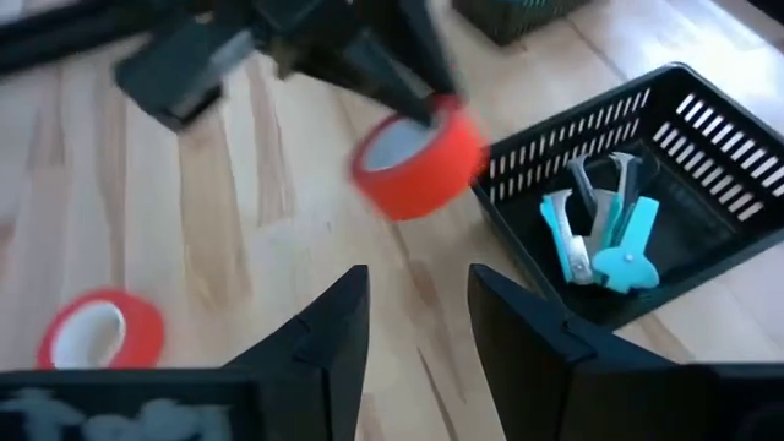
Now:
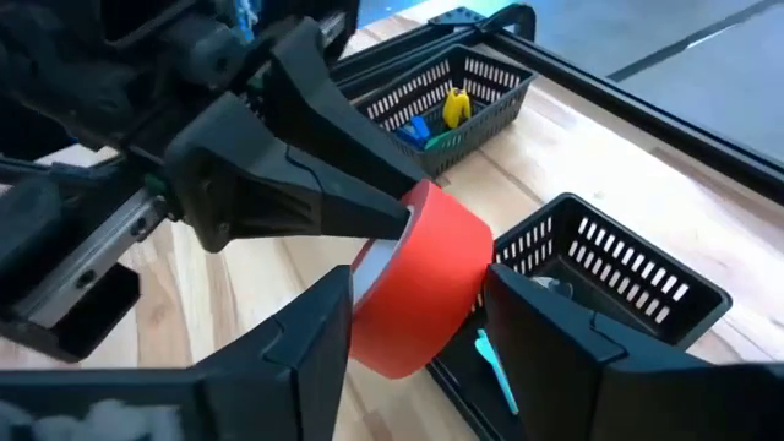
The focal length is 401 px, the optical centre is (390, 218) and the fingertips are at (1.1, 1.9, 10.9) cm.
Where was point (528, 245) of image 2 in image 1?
[606, 121]
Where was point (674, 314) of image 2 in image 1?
[764, 212]
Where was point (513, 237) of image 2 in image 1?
[593, 107]
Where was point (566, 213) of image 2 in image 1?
[668, 87]
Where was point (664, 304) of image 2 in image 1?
[758, 199]
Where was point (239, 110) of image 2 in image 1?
out of view
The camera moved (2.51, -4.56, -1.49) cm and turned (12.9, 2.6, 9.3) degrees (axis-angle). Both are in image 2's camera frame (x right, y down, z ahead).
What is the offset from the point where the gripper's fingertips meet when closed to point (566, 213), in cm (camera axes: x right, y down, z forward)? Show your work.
In image 1: (668, 87)
Lens distortion: small
Without the rotation = (668, 87) rotated by (-12.9, -2.6, -9.3) degrees = (612, 146)
Disparity in y = 146 − 213 = -67 px
Pixels from centre = 146 − 218 = -72 px
Depth = (focal length × move down − pixels from centre × move ahead) ÷ disparity = (401 × (-4.56) − (-72) × (-1.49)) ÷ (-67) = (-1828.56 − 107.28) ÷ (-67) = -1935.84 ÷ (-67) = 28.9 cm
Right of the camera ≈ 12.9 cm
Down from the camera ≈ -0.3 cm
Offset = (right, down, depth) − fingertips = (12.9, -0.3, 28.9) − (1.1, 1.9, 10.9) = (11.8, -2.2, 18.0) cm
Is that point where the fingertips would close? no
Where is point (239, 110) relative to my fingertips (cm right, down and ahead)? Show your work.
In image 1: out of view, so can't triangulate
Estimated depth ≈ 12.2 cm
Right of the camera = (x − centre x) × depth ÷ focal length = (239 − 390) × 12.2 ÷ 401 = -4.6 cm
Down from the camera = (y − centre y) × depth ÷ focal length = (110 − 218) × 12.2 ÷ 401 = -3.3 cm
Offset = (right, down, depth) − fingertips = (-4.6, -3.3, 12.2) − (1.1, 1.9, 10.9) = (-5.7, -5.2, 1.3) cm
Is that point where the fingertips would close? no
